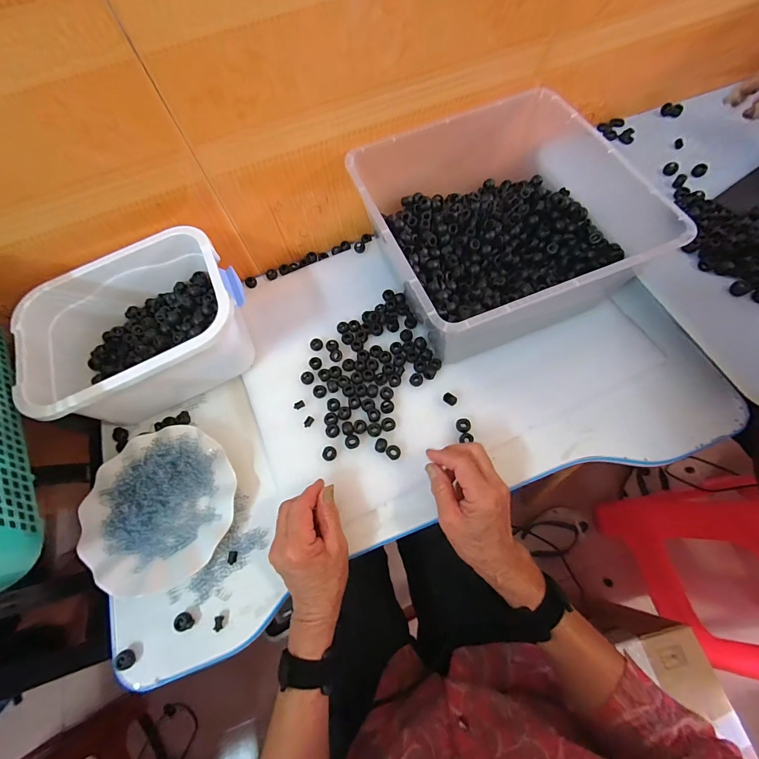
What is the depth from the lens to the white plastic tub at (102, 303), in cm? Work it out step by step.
Edge pixels: (13, 389), (243, 287)
Actual size parallel to the image plane ≈ 32.5 cm
Size in the image = √((243 − 13)² + (389 − 287)²) = 252 px
Focal length ≈ 360 px
Distance from the camera = focal length × actual size ÷ size in the image = 360 × 32.5 ÷ 252 = 46.4 cm
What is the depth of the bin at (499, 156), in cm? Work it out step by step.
Edge pixels: (409, 305), (666, 196)
Actual size parallel to the image plane ≈ 36.0 cm
Size in the image = √((666 − 409)² + (305 − 196)²) = 279 px
Distance from the camera = focal length × actual size ÷ size in the image = 360 × 36.0 ÷ 279 = 46.5 cm
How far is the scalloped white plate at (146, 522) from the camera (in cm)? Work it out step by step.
Edge pixels: (163, 428), (163, 592)
Actual size parallel to the image plane ≈ 19.7 cm
Size in the image = 592 − 428 = 164 px
Distance from the camera = focal length × actual size ÷ size in the image = 360 × 19.7 ÷ 164 = 43.2 cm
